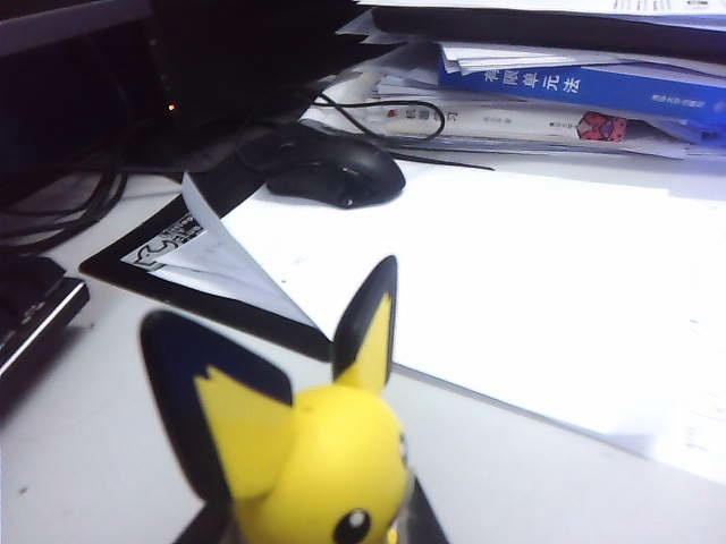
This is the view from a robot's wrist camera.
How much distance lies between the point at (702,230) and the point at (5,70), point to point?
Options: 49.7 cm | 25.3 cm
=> 49.7 cm
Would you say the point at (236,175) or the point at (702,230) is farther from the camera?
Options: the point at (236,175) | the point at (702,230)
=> the point at (236,175)
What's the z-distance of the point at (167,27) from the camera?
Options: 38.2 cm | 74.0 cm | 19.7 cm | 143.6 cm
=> 38.2 cm
